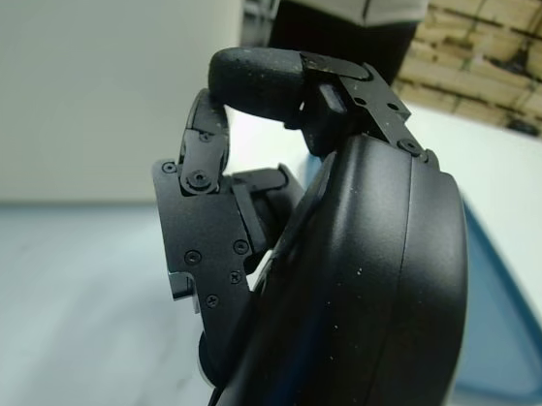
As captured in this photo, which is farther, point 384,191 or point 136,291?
point 136,291

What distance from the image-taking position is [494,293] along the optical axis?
276mm

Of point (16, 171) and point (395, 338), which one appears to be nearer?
point (395, 338)

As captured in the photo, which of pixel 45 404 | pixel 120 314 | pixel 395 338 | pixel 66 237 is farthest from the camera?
pixel 66 237

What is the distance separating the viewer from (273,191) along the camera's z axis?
0.103m

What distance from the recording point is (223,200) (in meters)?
0.083

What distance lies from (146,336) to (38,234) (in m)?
0.127

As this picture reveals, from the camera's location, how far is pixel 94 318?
0.191 meters

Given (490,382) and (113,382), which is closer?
(113,382)

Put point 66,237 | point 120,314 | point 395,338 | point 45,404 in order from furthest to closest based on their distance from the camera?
1. point 66,237
2. point 120,314
3. point 45,404
4. point 395,338

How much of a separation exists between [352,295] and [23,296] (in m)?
0.234

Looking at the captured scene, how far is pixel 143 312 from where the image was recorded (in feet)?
0.654

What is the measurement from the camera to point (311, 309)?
0.180 feet

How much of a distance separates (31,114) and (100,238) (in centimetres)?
10.2

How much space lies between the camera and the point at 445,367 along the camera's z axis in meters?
0.054

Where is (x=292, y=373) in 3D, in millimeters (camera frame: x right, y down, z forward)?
(4, 30, 52)

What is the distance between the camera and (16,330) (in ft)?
0.576

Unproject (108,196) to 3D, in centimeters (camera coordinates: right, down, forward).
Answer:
(-14.4, -0.6, 25.2)

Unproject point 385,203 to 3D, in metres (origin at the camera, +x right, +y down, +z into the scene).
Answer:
(0.026, 0.000, 0.067)

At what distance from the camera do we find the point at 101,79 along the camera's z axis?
0.609ft

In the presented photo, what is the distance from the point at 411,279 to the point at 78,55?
0.214 m

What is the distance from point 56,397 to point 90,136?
17.0 cm

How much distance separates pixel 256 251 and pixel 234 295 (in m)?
0.014
